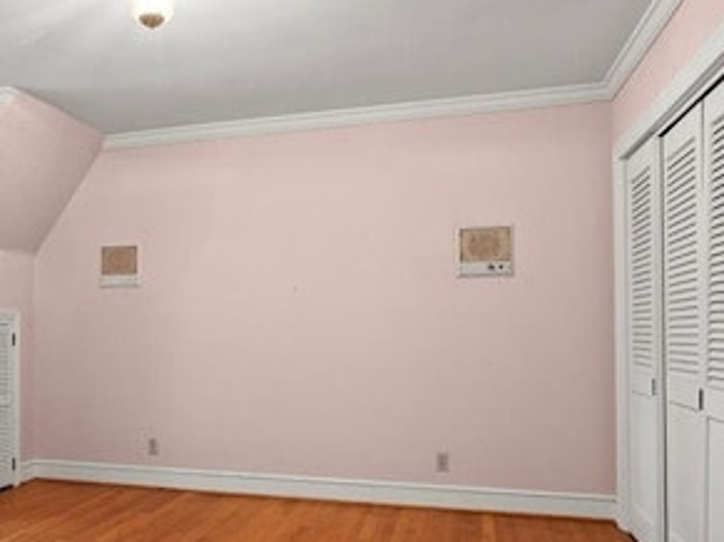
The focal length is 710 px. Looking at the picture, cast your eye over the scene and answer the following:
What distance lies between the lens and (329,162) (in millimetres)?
5644

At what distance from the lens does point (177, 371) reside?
5.62 metres

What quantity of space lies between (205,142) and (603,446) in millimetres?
3663

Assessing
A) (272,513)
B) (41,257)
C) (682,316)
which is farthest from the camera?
(41,257)

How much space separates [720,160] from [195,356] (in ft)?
12.2

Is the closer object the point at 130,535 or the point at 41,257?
the point at 130,535

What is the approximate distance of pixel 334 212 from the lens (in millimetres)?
5591

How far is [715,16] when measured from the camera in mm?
3387

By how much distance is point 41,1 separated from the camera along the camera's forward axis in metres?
3.45

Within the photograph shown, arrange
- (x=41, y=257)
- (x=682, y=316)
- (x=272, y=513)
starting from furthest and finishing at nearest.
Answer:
(x=41, y=257)
(x=272, y=513)
(x=682, y=316)

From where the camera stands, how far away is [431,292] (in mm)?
5437

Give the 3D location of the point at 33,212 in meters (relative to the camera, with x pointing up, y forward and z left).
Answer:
(0.50, 5.49, 2.66)

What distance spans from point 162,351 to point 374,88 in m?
2.55

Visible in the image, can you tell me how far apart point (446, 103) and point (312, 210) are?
46.5 inches

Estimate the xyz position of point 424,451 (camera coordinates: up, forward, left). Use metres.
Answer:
(-1.32, 5.31, -0.42)

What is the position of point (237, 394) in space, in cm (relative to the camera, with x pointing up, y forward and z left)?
(-98, 555, 99)

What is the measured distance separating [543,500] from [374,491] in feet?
3.71

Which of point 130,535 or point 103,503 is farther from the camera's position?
point 103,503

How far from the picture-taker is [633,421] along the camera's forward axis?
4767 millimetres

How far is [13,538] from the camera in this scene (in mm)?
3911

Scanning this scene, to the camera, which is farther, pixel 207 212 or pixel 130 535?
pixel 207 212

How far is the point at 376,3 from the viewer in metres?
3.86

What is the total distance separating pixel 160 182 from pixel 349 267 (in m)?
1.73
